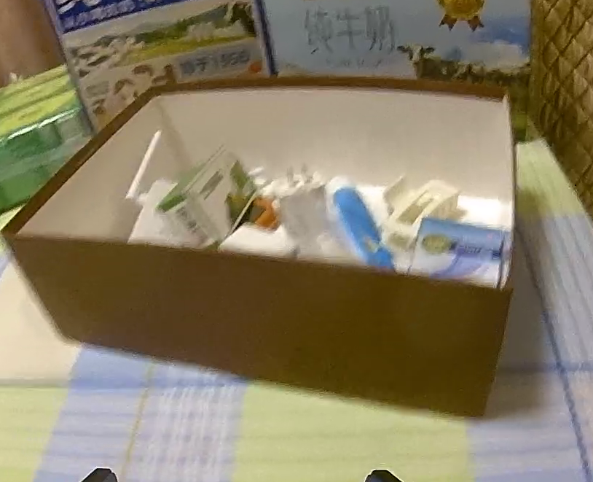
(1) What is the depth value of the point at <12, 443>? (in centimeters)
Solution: The point at <12, 443> sits about 32.8 cm away.
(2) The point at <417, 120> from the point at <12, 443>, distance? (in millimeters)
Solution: Just about 399 mm.
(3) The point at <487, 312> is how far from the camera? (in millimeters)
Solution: About 243 mm.
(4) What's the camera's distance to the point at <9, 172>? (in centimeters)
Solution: I'd say 54.8 cm.
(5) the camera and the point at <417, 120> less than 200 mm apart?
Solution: no
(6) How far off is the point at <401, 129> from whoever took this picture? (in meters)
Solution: Roughly 0.449 m.
